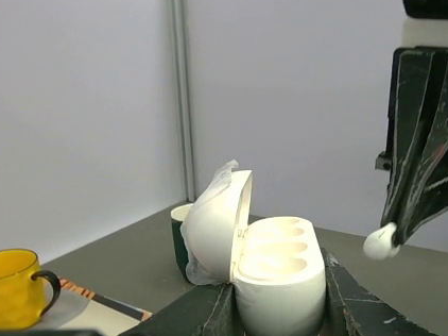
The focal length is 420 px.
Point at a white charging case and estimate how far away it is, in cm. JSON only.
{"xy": [270, 258], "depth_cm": 11.5}
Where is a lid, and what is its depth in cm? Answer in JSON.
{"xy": [216, 224], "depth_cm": 10.9}
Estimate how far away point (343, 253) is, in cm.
76.2
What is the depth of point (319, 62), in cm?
83.2
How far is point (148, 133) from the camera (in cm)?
93.6
